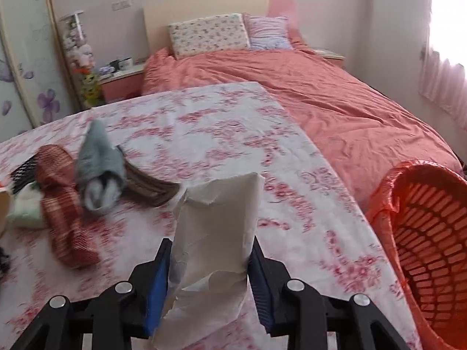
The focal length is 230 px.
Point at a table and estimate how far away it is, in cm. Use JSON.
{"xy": [303, 183], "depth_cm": 19.9}
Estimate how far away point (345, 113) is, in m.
0.837
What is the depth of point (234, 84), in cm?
39.2
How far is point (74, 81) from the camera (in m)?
1.777
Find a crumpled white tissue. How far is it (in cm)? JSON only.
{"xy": [216, 227], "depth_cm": 10.1}
